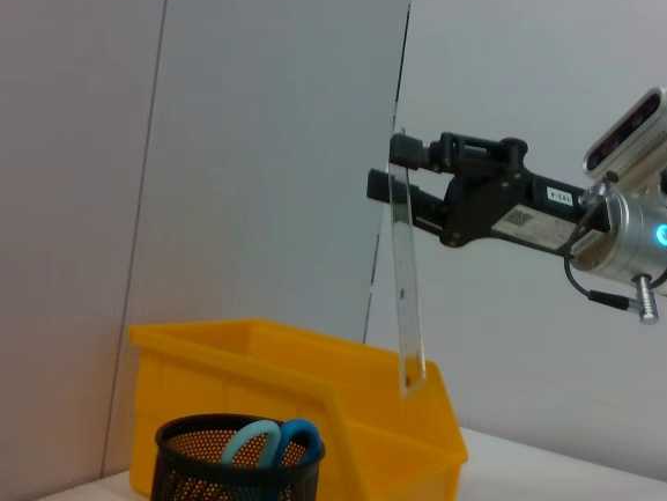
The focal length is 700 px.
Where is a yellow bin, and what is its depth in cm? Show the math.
Pixel: (394, 448)
Endpoints: (135, 410), (452, 410)
Apparent size = 452 - 135 = 317 px
Physical size ~ 23.0 cm
Depth = focal length * physical size / apparent size = 700 * 23.0 / 317 = 50.8 cm
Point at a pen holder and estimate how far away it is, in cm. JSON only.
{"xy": [189, 472], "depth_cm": 31.4}
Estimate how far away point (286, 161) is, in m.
0.705
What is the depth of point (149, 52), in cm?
53.5
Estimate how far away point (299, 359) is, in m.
0.592
